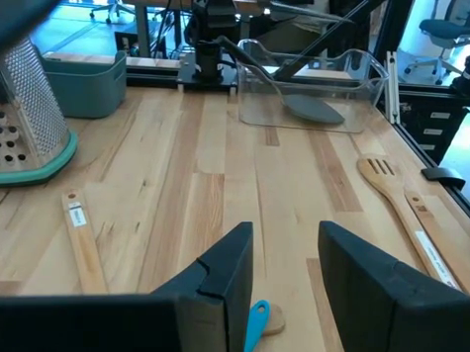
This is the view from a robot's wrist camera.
Sweeping a vertical line from the image's left edge toward its right, would it reach the wooden slotted spatula at pixel [379, 171] before the blue handle at pixel [260, 310]?
No.
Which way, right or left in the camera's view, would the blue handle at pixel [260, 310] move if kicked on the side turned toward the wooden slotted spatula at pixel [379, 171]?
Left.
